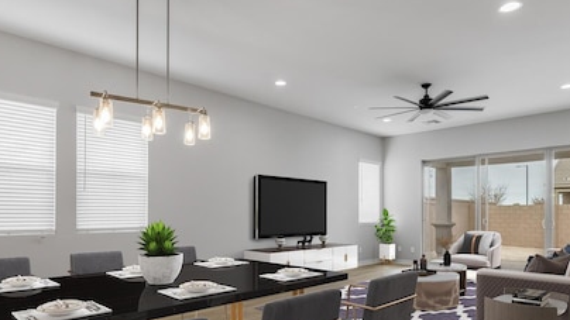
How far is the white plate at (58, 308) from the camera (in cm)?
172.3
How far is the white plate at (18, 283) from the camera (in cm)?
236.3
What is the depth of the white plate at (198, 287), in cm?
218.9
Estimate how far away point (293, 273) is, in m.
2.756
